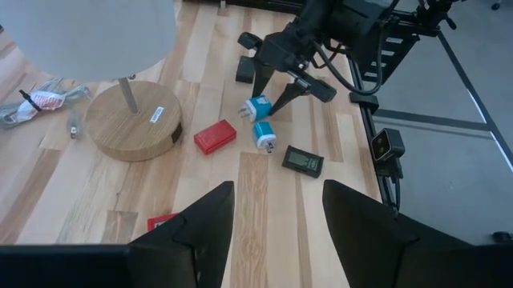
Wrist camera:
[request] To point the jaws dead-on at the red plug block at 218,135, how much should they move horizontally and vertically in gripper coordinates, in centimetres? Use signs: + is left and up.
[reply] [+8, -7]
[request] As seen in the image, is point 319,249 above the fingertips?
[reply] no
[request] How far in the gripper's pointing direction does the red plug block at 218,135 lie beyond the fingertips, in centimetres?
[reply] 31
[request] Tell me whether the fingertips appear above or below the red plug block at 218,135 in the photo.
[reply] below
